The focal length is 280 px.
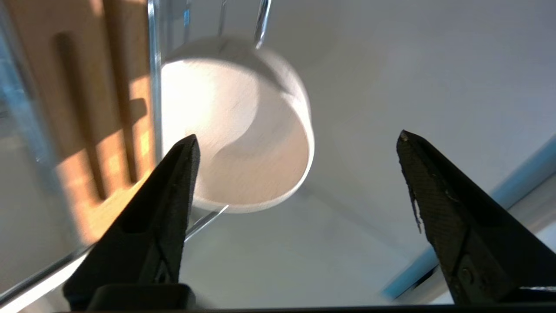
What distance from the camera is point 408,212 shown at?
11.80 inches

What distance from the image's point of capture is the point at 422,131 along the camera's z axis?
0.25 metres

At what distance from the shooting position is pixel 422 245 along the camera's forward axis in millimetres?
310

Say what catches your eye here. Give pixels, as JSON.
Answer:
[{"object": "chrome wire", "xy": [154, 87]}]
